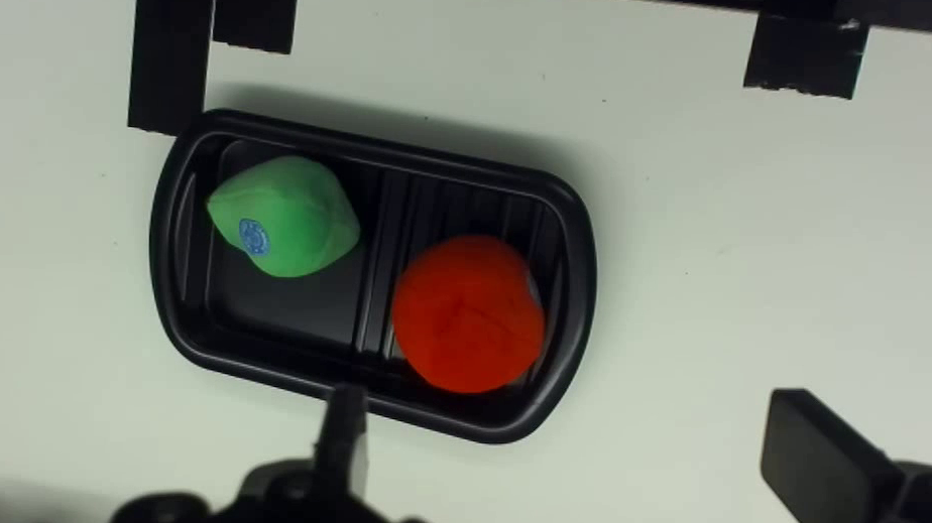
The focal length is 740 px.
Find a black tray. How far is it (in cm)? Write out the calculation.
Position in the image: (283, 333)
Opposite edges: (151, 232), (590, 323)
Apparent span = sqrt((590 - 151)^2 + (323 - 232)^2) = 448 px
True span ≈ 25.4 cm
Depth = focal length * true span / apparent span = 740 * 25.4 / 448 = 42.0 cm
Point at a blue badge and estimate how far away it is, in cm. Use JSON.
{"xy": [252, 234], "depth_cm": 38.1}
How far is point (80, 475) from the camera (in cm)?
52.2
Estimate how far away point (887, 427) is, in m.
0.387
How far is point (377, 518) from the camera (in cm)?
10.7
